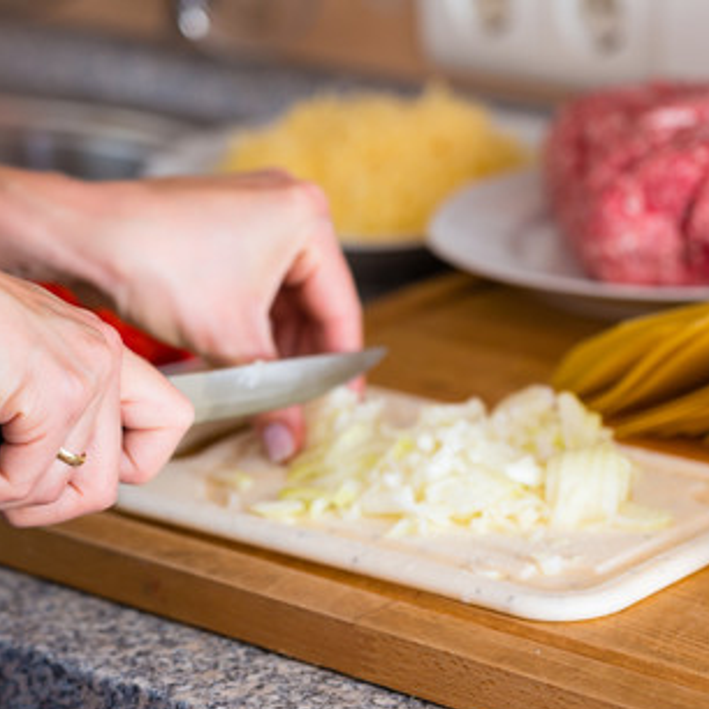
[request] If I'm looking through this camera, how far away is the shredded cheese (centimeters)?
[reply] 158 cm
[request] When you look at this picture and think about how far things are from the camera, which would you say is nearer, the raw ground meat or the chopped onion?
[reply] the chopped onion
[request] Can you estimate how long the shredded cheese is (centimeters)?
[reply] 18 cm
